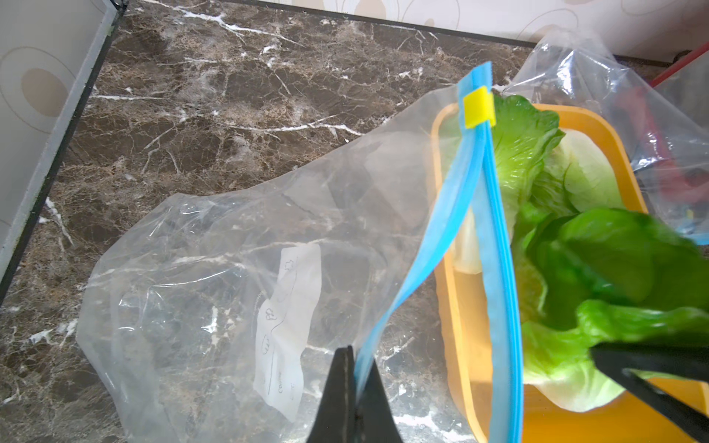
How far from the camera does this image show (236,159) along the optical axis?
33.5 centimetres

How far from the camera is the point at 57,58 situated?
364 mm

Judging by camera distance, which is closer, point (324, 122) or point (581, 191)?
point (581, 191)

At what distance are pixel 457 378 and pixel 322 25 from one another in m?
0.50

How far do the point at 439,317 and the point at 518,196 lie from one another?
0.16 metres

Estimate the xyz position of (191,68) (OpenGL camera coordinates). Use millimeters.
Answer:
(-237, 212, -368)

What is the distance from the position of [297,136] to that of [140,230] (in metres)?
0.22

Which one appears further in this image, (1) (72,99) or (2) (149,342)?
(1) (72,99)

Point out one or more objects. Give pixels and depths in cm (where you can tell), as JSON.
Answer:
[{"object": "clear zipper bag", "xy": [237, 246]}, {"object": "yellow slider", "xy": [478, 106], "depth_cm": 8.8}]

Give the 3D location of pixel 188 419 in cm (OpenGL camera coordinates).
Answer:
(-16.7, -19.1, -25.3)

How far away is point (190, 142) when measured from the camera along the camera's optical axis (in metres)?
0.34

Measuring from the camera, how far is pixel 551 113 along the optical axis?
25.6 centimetres

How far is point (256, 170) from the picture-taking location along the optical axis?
33.3 cm

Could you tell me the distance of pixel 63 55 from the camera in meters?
0.37

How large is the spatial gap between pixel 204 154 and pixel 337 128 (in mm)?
184

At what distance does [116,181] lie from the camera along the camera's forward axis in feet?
1.03

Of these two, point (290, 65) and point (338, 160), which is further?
point (290, 65)

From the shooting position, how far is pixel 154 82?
1.169ft
